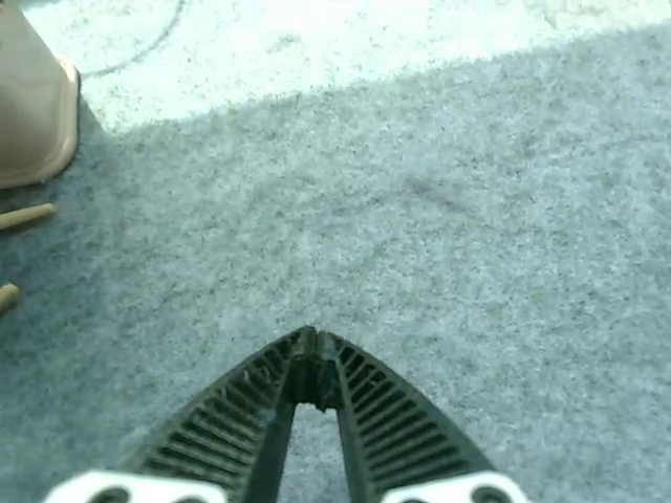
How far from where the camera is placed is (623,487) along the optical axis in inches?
5.58

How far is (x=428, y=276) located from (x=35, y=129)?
0.161 metres

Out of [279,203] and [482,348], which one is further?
[279,203]

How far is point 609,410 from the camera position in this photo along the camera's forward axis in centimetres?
15.1

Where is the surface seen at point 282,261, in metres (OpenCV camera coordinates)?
(-0.024, 0.003, 0.176)

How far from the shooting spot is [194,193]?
19.0 cm

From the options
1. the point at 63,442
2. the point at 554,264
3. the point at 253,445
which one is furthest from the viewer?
the point at 554,264

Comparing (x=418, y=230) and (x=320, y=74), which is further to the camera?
(x=320, y=74)

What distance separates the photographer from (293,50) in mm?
222

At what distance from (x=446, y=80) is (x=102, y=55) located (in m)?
0.162

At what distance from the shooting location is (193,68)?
0.219m

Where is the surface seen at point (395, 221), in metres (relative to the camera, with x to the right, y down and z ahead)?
(0.018, -0.012, 0.182)

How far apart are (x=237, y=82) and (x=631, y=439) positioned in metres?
0.205

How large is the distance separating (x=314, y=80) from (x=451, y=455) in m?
0.176

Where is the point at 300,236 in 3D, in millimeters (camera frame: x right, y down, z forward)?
(-18, -6, 180)

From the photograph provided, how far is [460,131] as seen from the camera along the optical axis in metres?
0.199

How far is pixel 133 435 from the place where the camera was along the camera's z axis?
0.152m

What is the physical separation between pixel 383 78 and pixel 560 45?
83mm

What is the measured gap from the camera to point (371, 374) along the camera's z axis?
10.8 centimetres

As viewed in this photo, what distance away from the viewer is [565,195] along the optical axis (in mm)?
185

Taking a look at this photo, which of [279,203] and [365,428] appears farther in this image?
[279,203]

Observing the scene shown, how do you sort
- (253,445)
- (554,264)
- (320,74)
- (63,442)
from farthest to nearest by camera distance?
1. (320,74)
2. (554,264)
3. (63,442)
4. (253,445)
